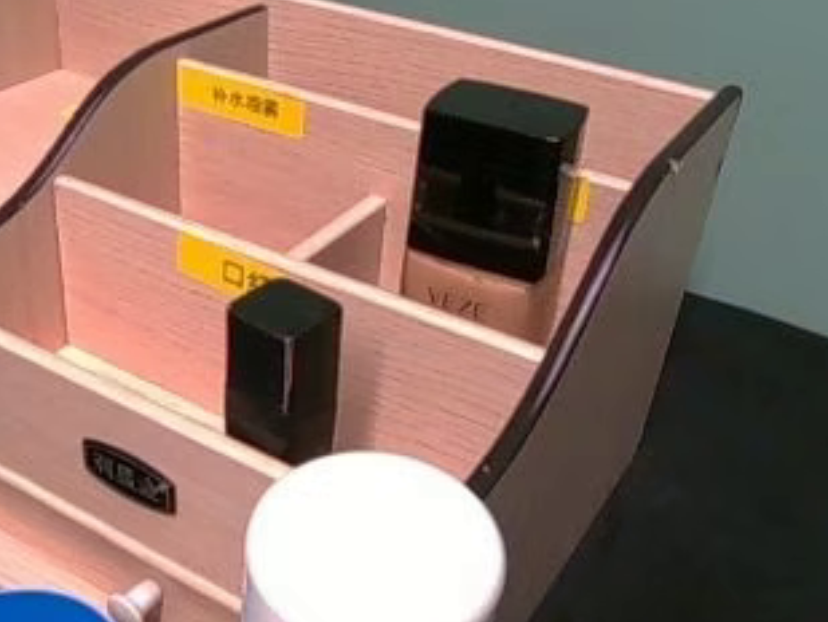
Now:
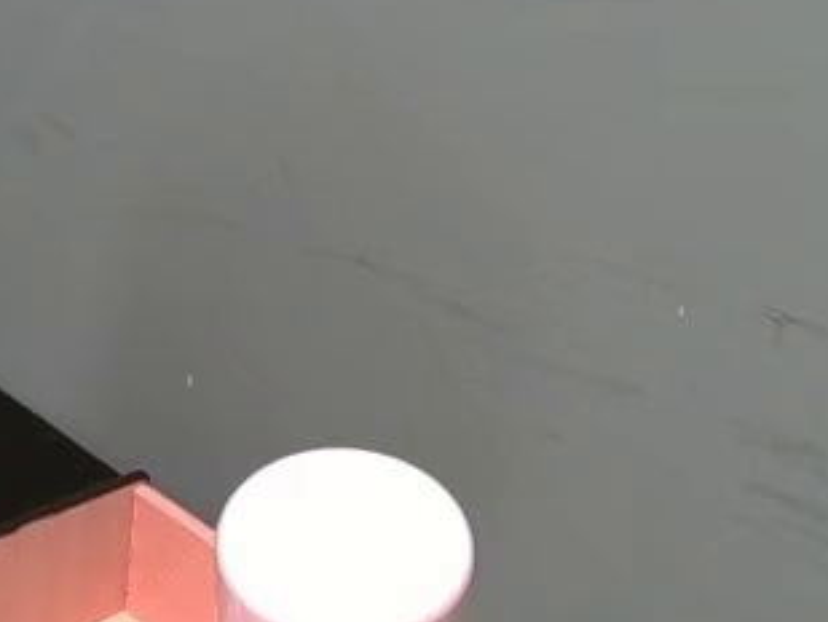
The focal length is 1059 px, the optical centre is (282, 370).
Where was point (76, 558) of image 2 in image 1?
[13, 2]
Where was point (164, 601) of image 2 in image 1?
[94, 39]
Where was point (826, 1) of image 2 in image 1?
out of view
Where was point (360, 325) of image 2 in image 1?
out of view
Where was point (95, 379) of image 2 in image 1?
out of view
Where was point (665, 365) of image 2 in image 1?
out of view
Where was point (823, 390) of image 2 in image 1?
out of view
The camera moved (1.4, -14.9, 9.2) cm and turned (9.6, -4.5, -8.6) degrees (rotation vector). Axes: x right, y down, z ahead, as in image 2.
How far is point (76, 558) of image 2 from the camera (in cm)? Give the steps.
Match in image 1: (13, 2)
Lens distortion: small
With the camera's turn undone = (13, 2) rotated by (-9.6, 4.5, 8.6) degrees = (151, 167)
Shift in y = 167 - 558 = -391 px
Pixels from centre = 167 - 370 = -203 px
Depth = (focal length * move down - pixels from centre * move ahead) / shift = (1059 * (-14.9) - (-203) * 9.2) / (-391) = (-15779.1 - (-1867.6)) / (-391) = -13911.5 / (-391) = 35.6 cm
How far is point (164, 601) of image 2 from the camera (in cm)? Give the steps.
Match in image 1: (94, 39)
Lens distortion: small
With the camera's turn undone = (94, 39) rotated by (-9.6, 4.5, 8.6) degrees = (220, 210)
Shift in y = 210 - 601 = -391 px
Pixels from centre = 210 - 370 = -160 px
Depth = (focal length * move down - pixels from centre * move ahead) / shift = (1059 * (-14.9) - (-160) * 9.2) / (-391) = (-15779.1 - (-1472)) / (-391) = -14307.1 / (-391) = 36.6 cm
